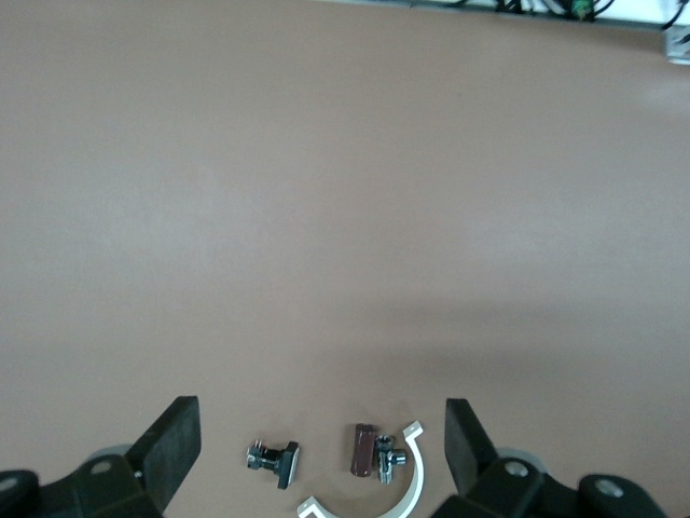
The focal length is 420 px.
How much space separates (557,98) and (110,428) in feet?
2.502

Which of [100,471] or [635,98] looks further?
[635,98]

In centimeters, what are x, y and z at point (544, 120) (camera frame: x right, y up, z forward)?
(28.0, 20.4, 59.1)

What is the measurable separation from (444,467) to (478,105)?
1.671 feet

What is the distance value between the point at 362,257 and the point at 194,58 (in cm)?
34.5

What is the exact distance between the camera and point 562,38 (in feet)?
1.946

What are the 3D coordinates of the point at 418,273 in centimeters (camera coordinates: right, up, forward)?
(9.7, -1.4, 57.7)

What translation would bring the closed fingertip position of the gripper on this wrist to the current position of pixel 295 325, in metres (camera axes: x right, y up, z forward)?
(-0.060, -0.021, 0.399)

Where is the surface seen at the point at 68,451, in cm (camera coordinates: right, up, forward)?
(-36.5, -24.5, 54.0)

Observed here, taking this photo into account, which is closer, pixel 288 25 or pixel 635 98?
pixel 288 25

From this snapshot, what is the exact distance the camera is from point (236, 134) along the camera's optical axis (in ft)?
1.819

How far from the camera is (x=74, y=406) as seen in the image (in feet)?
1.772

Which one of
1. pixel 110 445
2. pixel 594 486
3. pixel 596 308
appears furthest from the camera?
pixel 596 308

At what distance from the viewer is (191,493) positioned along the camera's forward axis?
21.79 inches

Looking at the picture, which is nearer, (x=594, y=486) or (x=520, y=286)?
(x=594, y=486)

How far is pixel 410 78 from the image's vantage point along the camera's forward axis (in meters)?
0.574

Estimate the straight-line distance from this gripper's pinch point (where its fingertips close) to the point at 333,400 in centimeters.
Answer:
42.3

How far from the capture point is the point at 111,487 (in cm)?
9.8

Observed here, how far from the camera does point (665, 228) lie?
606 millimetres

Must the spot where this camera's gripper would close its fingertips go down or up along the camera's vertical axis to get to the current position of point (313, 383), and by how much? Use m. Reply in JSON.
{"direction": "down", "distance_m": 0.100}

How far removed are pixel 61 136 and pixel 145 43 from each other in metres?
0.162

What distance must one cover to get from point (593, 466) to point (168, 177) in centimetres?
72.1

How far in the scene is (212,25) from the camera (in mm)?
551

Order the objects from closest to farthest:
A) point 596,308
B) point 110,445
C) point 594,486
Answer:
point 594,486
point 110,445
point 596,308

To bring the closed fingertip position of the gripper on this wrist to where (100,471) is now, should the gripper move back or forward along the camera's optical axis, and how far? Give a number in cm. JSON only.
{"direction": "back", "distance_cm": 6.1}

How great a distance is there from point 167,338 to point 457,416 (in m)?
0.499

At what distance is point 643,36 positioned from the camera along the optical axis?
60.3 cm
